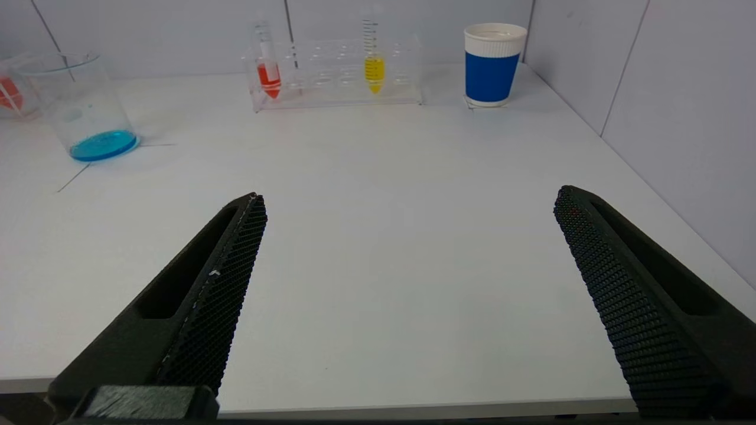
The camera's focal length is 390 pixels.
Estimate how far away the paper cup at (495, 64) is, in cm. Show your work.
Physical span ≈ 6.3 cm
Endpoints: (465, 64), (516, 64)
Span in pixels = 516 − 465 = 51 px
Depth = focal length × physical span ÷ span in pixels = 390 × 6.3 ÷ 51 = 48.2 cm
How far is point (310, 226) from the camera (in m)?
0.336
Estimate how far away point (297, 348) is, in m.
0.242
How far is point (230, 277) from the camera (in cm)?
9.6
